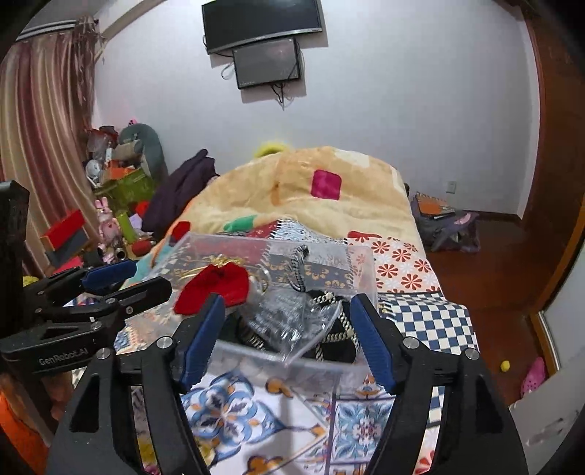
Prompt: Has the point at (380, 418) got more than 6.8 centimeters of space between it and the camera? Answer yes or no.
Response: yes

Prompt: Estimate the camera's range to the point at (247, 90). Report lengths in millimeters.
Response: It's roughly 1188 millimeters from the lens.

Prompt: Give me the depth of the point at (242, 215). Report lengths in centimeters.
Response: It's 62.9 centimeters away.

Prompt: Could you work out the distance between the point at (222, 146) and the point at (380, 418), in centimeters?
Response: Just about 163.6 centimeters.

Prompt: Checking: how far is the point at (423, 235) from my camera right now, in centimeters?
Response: That's 116.4 centimeters.

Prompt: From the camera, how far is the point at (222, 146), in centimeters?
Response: Approximately 144.8 centimeters.

